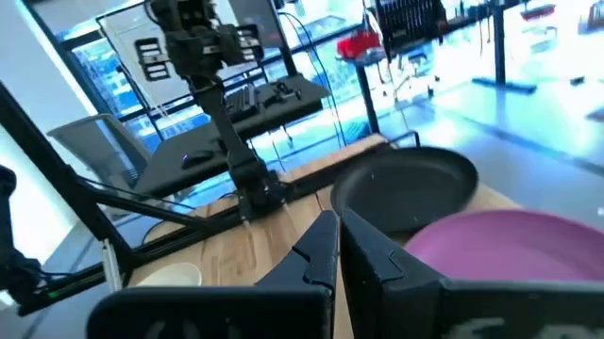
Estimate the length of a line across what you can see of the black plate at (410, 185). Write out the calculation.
Real span ≈ 19.5 cm
Edges: (331, 196), (477, 184)
Apparent span = sqrt((477 - 331)^2 + (196 - 184)^2) = 146 px
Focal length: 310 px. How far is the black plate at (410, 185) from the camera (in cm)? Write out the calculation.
Depth = focal length * real span / apparent span = 310 * 19.5 / 146 = 41.4 cm
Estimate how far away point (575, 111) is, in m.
2.277
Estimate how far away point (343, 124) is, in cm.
333.1
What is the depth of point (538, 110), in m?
2.459
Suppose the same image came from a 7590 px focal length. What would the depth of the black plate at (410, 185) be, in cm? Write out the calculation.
Depth = focal length * real span / apparent span = 7590 * 19.5 / 146 = 1013.7 cm
